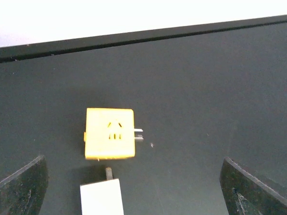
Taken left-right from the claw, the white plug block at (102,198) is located 4.0 cm left.
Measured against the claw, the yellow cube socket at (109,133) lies left.
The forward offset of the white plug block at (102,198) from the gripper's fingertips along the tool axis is 8.4 cm.
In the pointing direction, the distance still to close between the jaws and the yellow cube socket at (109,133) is 11.6 cm.
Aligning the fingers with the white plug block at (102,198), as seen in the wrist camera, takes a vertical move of 13.1 cm down.
